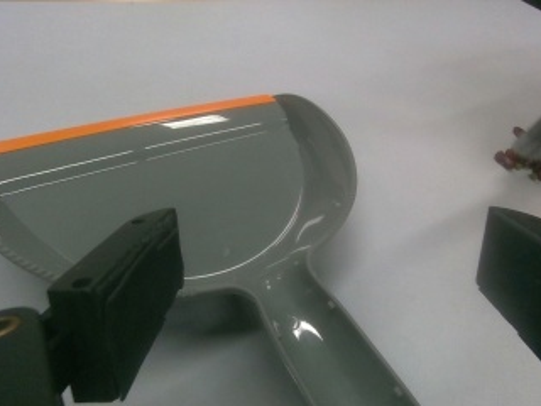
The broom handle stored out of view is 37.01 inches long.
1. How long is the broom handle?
37.01 inches
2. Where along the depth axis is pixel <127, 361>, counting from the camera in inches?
2.7 inches
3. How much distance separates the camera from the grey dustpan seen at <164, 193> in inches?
7.8 inches
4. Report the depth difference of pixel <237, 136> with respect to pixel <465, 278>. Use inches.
1.8 inches
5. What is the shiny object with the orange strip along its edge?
A grey dustpan
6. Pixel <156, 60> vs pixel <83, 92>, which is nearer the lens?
pixel <83, 92>
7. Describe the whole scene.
A glossy grey dustpan with an orange lip lies on a plain white surface. Dark gripper fingers show at the left and right edges of the view. At the far right, part of a grey object with small reddish-brown tips is visible.
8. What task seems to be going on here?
Possibly sweeping up or tidying
